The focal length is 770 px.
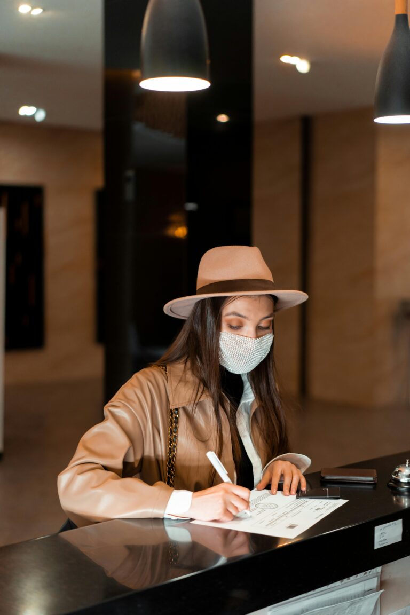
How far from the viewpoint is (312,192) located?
987cm

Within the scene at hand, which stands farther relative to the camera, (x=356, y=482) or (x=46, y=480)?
(x=46, y=480)

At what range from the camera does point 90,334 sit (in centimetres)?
1191

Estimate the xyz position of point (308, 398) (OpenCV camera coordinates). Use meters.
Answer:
(1.33, 1.17, 9.91)

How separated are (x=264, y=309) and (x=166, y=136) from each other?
2.80m

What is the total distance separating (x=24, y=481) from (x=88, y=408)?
11.0 ft

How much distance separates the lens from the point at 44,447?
280 inches

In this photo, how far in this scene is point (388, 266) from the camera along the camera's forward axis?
9.24 m

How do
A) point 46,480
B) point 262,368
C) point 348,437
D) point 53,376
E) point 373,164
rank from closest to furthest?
point 262,368, point 46,480, point 348,437, point 373,164, point 53,376

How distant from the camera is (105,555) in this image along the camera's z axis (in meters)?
1.58

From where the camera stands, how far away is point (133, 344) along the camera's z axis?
5.25 meters

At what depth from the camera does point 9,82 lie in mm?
8172

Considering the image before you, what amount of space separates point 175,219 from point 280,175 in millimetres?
5468

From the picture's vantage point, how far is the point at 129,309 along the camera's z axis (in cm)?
528

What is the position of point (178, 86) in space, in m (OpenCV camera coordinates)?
(-0.07, -0.62, 2.16)

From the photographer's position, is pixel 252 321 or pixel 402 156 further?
pixel 402 156

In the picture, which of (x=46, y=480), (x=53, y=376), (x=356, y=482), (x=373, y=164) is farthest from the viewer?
(x=53, y=376)

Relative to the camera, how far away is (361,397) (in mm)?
9320

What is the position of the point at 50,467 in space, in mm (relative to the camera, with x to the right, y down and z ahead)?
(-1267, 1315, 6332)

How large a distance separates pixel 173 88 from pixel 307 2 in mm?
3815

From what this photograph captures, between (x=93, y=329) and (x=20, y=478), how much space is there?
5.99 m

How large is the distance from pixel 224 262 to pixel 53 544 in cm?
110

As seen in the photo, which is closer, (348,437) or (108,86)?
(108,86)
